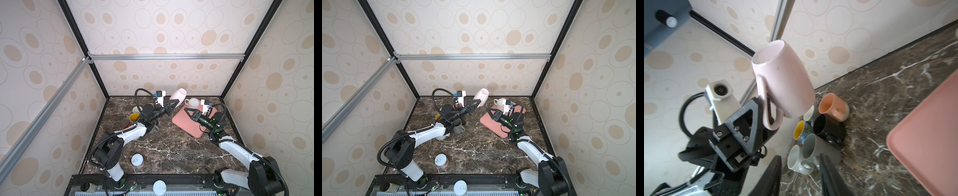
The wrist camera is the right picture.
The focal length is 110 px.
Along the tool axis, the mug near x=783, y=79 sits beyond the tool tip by 8 cm.
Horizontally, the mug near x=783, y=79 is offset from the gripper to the left.
